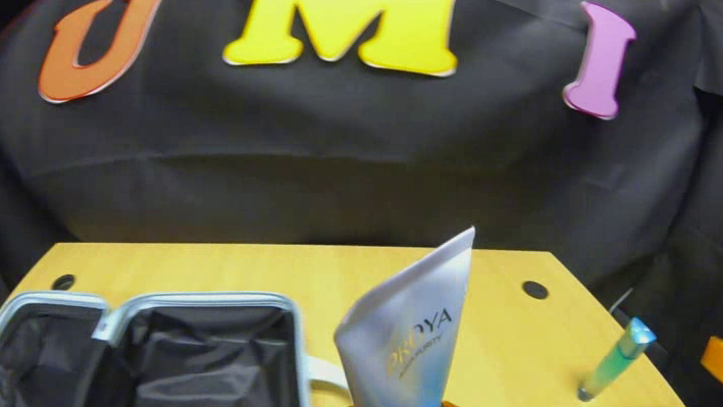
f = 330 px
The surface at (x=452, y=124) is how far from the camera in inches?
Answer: 19.2
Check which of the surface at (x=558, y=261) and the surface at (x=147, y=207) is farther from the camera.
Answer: surface at (x=558, y=261)
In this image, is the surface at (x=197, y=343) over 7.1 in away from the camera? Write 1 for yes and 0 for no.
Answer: 1
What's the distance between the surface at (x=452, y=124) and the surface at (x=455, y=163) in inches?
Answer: 2.9
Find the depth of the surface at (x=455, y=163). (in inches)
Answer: 20.3
